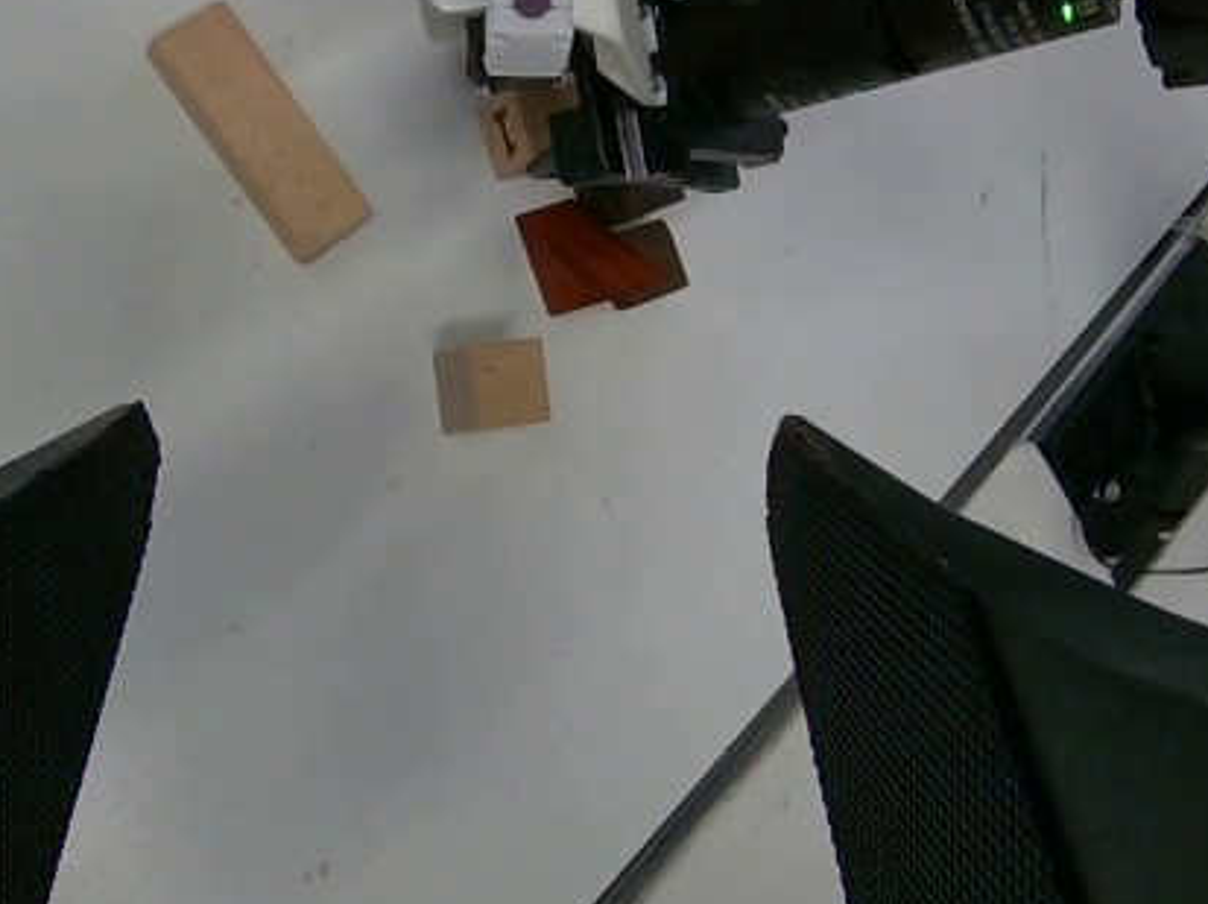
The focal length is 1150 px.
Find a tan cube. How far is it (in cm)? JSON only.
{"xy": [492, 387], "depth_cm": 39.7}
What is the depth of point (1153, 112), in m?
0.66
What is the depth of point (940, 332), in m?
0.54
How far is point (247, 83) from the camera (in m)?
0.39
